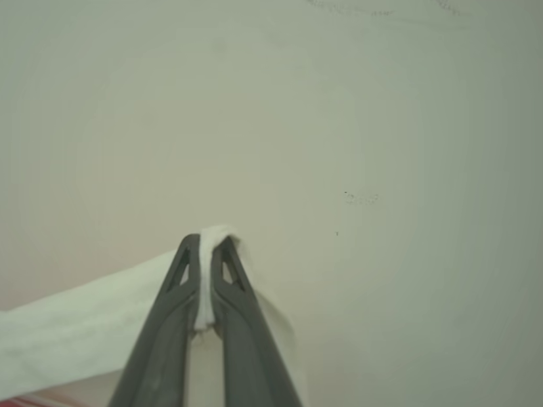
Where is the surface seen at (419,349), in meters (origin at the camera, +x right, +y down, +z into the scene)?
(0.095, 0.095, 0.219)

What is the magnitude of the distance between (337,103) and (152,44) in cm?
13.8

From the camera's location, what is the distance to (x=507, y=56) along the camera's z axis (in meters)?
0.241

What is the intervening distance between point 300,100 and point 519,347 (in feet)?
0.716

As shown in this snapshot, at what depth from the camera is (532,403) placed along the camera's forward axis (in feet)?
0.742

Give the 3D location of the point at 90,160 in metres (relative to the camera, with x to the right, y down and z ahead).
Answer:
(-0.133, -0.033, 0.224)

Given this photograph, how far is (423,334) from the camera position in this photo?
0.718 feet

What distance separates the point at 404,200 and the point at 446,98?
0.242 ft

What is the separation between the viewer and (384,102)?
0.789ft

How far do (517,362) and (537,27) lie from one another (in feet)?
0.712

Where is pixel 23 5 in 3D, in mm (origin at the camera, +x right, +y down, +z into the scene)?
(-190, -154, 231)

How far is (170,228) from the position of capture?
0.217 m

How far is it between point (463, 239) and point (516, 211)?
0.040 m

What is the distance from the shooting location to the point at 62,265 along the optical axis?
212mm

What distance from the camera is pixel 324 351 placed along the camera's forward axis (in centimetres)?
21.9

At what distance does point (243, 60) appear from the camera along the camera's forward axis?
0.238 meters

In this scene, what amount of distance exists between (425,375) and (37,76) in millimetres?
348

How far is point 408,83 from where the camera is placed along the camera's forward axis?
0.242 m
